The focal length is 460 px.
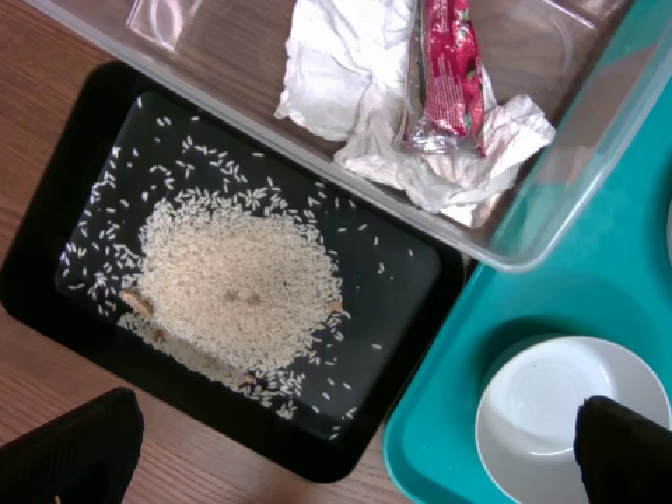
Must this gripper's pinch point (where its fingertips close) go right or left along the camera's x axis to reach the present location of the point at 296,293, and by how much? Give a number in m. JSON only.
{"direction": "left", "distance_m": 0.033}

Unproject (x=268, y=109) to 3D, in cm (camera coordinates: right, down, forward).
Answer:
(-4.7, -9.8, 31.8)

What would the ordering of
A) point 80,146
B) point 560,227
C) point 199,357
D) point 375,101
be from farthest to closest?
1. point 199,357
2. point 80,146
3. point 375,101
4. point 560,227

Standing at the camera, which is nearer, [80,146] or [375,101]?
[375,101]

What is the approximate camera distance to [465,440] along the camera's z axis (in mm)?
331

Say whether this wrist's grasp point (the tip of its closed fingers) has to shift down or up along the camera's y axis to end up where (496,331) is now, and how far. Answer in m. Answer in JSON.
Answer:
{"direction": "down", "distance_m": 0.023}

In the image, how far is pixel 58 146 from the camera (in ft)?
0.99

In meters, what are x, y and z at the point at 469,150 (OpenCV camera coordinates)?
(0.081, -0.061, 0.271)

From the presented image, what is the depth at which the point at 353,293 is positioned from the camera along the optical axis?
0.33 meters

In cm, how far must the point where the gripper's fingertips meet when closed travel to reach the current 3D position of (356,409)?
25.7

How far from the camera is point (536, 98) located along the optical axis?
300mm

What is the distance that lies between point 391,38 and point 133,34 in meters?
0.18

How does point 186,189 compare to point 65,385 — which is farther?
point 65,385

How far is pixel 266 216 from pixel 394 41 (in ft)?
0.47

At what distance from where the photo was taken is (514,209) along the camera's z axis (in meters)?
0.29

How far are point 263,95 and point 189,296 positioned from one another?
0.15m

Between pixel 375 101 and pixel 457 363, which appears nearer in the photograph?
pixel 375 101

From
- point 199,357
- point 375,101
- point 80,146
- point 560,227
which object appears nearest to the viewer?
point 560,227

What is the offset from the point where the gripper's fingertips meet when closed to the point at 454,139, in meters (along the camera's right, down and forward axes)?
(0.065, -0.100, 0.168)

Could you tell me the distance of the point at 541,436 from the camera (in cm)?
32.0

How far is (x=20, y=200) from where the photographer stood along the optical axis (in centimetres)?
34.4

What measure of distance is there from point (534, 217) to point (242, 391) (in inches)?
9.38

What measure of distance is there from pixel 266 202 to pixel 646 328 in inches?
11.15

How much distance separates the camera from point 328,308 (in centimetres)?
32.9

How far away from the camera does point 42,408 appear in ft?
1.19

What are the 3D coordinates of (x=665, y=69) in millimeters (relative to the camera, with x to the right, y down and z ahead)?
(155, -86, 203)

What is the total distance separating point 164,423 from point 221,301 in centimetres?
10.9
